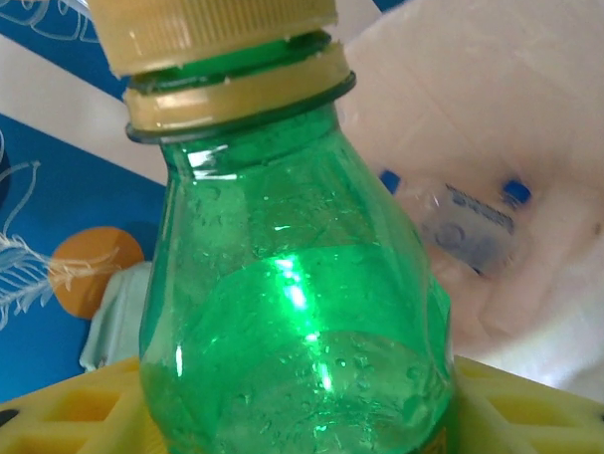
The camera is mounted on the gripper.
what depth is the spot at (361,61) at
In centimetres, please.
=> 32.4 centimetres
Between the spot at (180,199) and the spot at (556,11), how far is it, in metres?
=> 0.264 metres
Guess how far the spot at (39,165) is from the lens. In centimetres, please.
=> 60.4 centimetres
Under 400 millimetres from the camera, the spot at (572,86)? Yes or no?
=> yes
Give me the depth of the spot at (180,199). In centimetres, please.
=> 6.7 centimetres
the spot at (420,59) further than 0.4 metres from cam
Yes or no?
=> no
